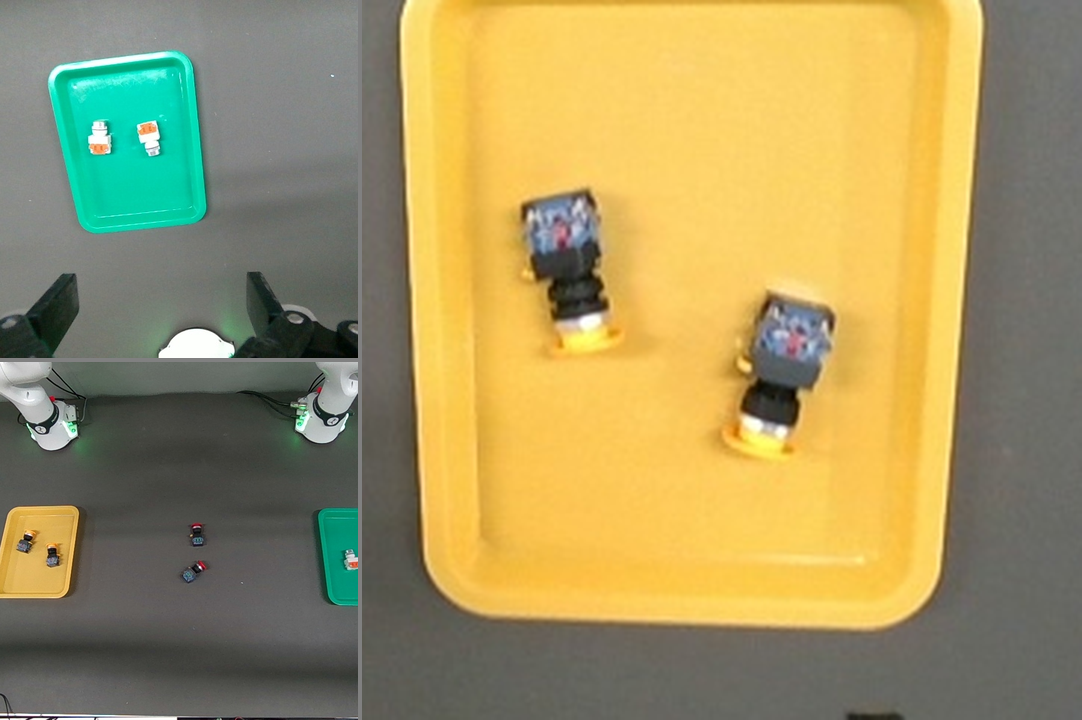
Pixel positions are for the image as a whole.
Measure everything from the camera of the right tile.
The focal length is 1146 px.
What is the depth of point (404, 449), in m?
0.618
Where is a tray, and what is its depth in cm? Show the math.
Position in the image: (676, 83)
Edge pixels: (410, 289), (962, 289)
Span in pixels = 962 - 410 = 552 px
Physical span ~ 26.6 cm
Distance from the camera = focal length * physical span / span in pixels = 1146 * 26.6 / 552 = 55.2 cm
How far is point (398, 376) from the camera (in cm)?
60.7
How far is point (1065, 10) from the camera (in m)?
0.529
